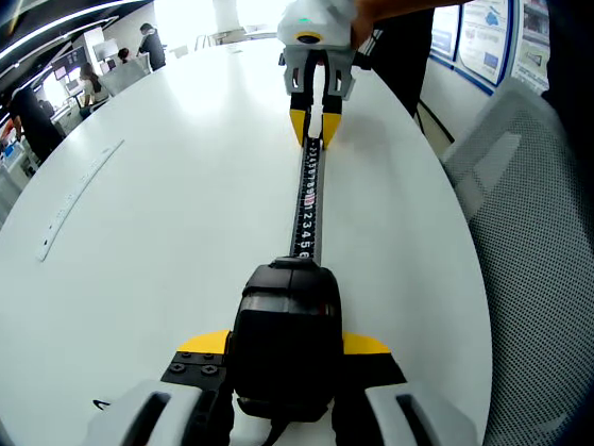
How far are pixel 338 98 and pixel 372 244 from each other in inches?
6.70

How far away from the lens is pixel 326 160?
262 millimetres

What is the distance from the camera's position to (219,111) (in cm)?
36.9

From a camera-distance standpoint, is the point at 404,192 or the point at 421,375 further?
the point at 404,192

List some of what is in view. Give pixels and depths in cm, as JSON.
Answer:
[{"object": "tape measure case", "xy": [286, 311], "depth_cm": 7.6}]

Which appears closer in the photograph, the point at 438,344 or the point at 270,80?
the point at 438,344

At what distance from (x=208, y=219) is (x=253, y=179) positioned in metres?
0.068

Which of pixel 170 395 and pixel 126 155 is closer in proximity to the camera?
pixel 170 395

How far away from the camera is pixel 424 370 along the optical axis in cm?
12.1

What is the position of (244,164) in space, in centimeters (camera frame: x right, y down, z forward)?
(-6.2, -7.1, 25.9)

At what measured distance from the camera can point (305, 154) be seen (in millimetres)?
255

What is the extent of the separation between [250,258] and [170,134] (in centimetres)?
29.7

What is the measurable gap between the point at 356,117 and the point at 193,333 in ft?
1.215

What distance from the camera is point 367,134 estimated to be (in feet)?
0.994

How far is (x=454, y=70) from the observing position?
1.258 m

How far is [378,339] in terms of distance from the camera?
141mm

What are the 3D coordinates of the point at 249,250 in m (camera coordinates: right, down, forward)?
(-0.041, 0.023, 0.188)

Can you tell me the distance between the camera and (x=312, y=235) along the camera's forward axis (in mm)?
188
